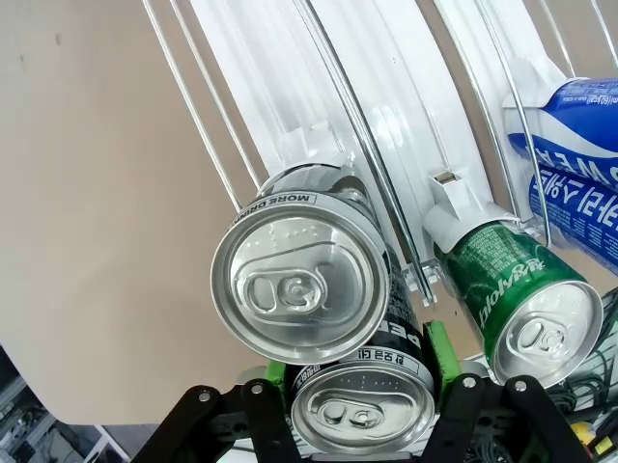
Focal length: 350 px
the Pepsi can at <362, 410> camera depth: 0.105 m
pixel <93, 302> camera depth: 0.301 m
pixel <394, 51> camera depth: 0.197 m
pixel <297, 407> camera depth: 0.108 m
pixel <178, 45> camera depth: 0.217 m
